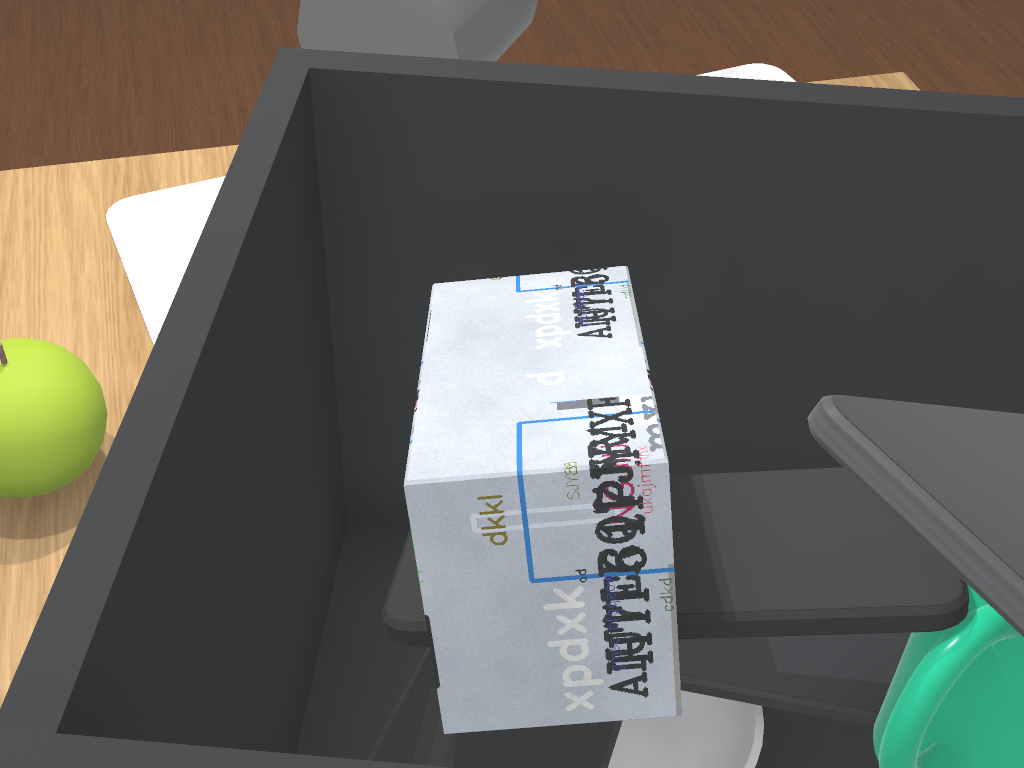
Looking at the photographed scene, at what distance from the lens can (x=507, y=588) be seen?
0.318 m

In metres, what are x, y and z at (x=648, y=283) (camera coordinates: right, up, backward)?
(0.048, 0.035, -0.452)

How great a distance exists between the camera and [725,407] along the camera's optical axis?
1.605ft

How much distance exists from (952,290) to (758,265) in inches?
2.65

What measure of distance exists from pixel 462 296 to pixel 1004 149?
0.176 metres

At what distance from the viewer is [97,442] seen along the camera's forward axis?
1.809 feet

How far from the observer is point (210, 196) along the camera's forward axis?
728 mm

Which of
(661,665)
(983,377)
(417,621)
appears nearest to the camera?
(661,665)

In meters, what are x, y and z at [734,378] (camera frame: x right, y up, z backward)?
(0.082, 0.002, -0.479)

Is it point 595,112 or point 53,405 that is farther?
point 53,405

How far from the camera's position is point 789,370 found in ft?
1.555

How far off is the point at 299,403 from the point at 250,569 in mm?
72

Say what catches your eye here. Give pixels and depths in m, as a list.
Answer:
- box (542, 505): 0.307 m

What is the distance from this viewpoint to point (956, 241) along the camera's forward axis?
430 millimetres

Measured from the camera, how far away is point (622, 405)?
326 millimetres

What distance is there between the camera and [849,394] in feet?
1.574

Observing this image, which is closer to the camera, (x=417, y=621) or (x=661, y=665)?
(x=661, y=665)

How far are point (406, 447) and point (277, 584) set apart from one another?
11.4 cm
